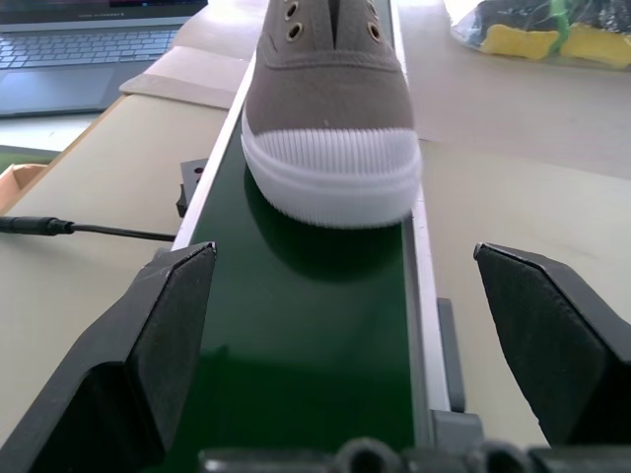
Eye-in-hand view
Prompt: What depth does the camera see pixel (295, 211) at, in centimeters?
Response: It's about 15.0 cm away.

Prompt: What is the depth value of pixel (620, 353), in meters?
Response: Estimated at 0.059 m.

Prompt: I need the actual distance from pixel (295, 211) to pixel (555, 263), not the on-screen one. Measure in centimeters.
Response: Around 9.2 cm.

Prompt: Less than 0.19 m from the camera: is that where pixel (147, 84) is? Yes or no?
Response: no

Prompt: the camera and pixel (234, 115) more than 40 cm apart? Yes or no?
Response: no

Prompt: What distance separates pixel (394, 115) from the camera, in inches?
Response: Pixel (394, 115) sits about 5.5 in away.

